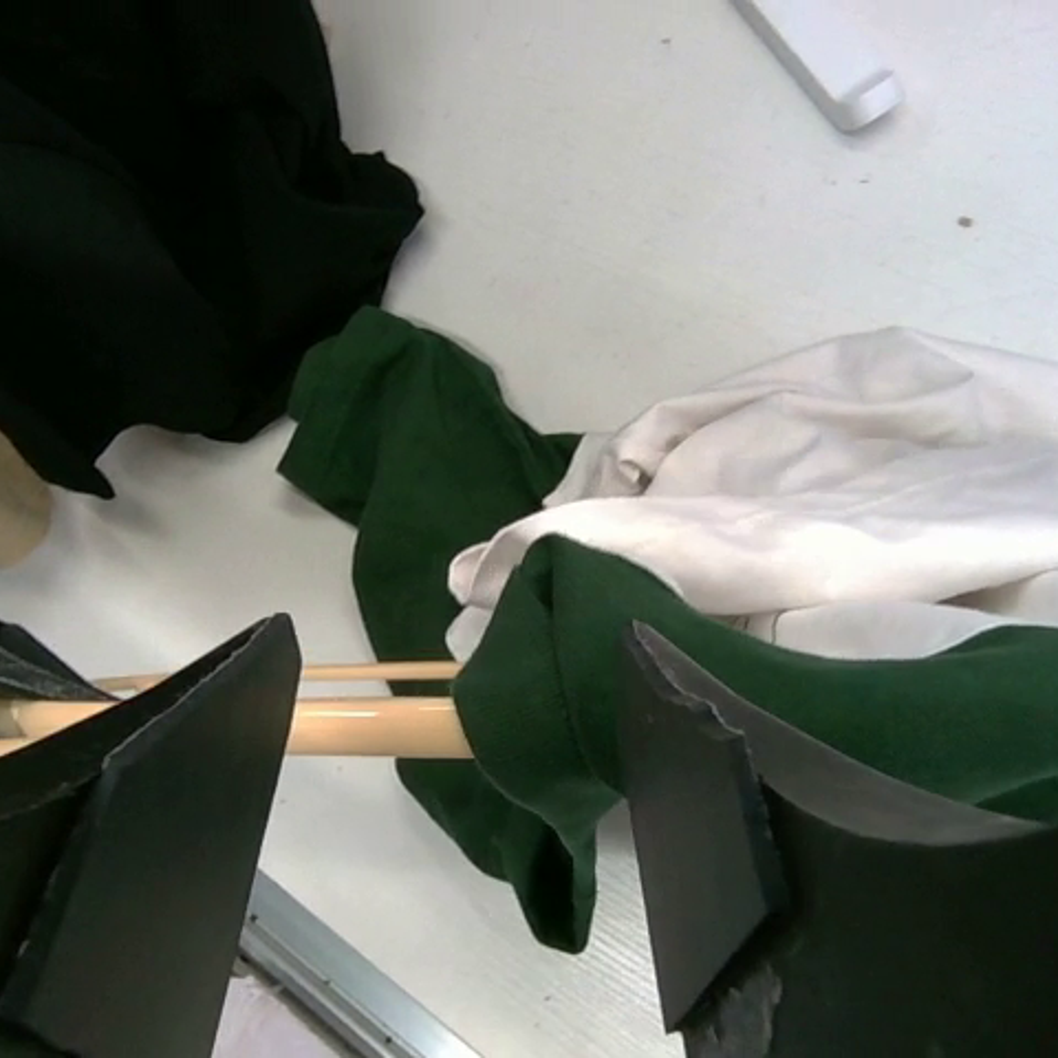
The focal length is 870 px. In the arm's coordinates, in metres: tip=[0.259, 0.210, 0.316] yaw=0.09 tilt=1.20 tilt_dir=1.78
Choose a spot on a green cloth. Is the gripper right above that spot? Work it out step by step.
Green cloth: at (1026, 721)
Where the gripper would land: (503, 664)
Error right in the picture ~ 0.102 m
Error up in the picture ~ -0.010 m
Picture right, in the arm's axes = (cos(yaw), sin(yaw)) = (cos(0.09), sin(0.09)) = (0.996, 0.090)
Picture up, in the arm's axes = (-sin(yaw), cos(yaw)) = (-0.090, 0.996)
Move = error right * picture right + error up * picture up = 0.102 * (0.996, 0.090) + (-0.010) * (-0.090, 0.996) = (0.102, -0.001) m
Goal = tip + move = (0.259, 0.210) + (0.102, -0.001) = (0.361, 0.209) m
Length of the move = sqrt(0.102**2 + (-0.001)**2) = 0.102 m
Lined up (within 0.02 m)? 0.102 >= 0.02, so no
